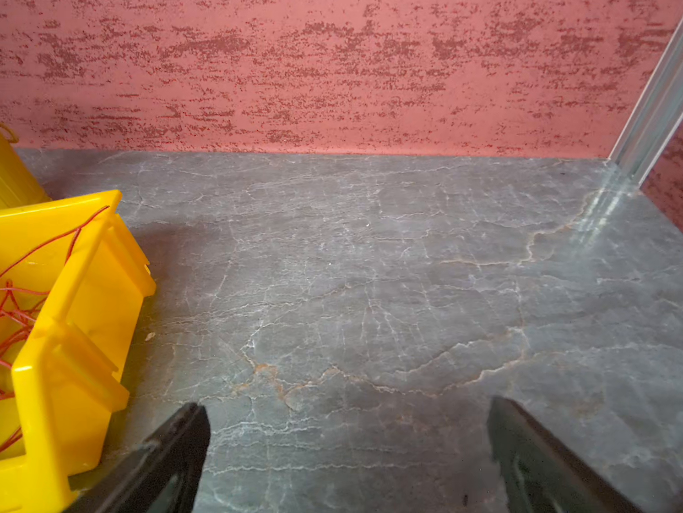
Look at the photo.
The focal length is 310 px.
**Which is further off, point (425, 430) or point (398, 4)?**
point (398, 4)

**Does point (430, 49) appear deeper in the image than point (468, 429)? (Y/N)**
Y.

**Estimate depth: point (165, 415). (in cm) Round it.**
20

